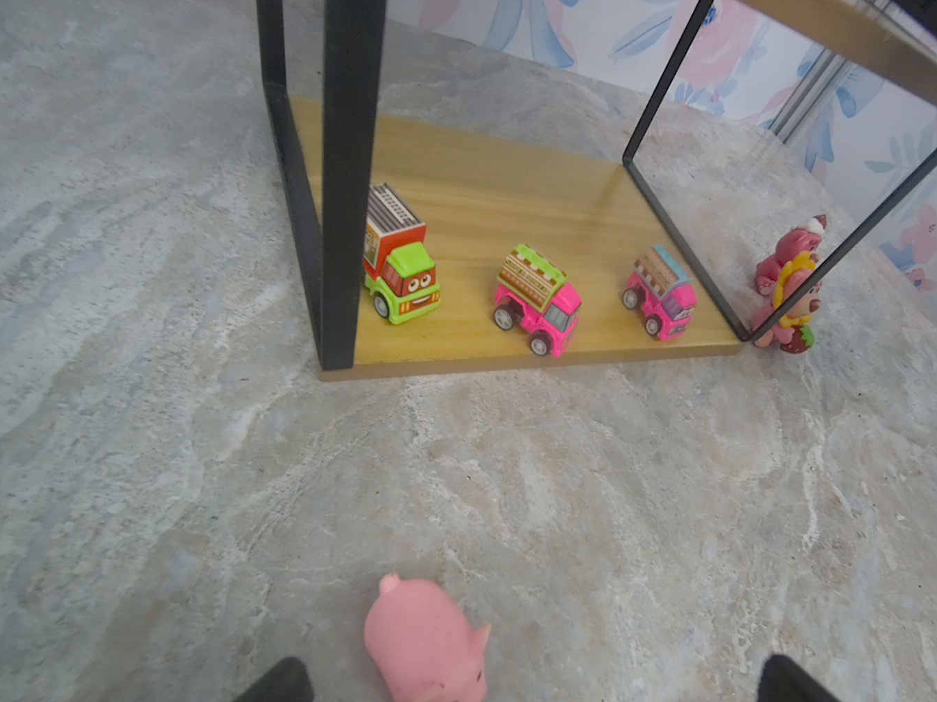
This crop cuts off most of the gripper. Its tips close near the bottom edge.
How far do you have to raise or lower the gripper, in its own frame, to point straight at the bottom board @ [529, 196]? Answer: up: 2.6 inches
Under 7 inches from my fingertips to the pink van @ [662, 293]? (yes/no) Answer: no
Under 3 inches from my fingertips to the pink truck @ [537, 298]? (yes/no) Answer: no
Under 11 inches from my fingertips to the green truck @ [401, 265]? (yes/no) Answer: yes
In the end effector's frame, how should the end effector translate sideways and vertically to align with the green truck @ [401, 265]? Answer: left: 2.3 inches, up: 1.9 inches
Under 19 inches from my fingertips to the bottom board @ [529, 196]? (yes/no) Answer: yes
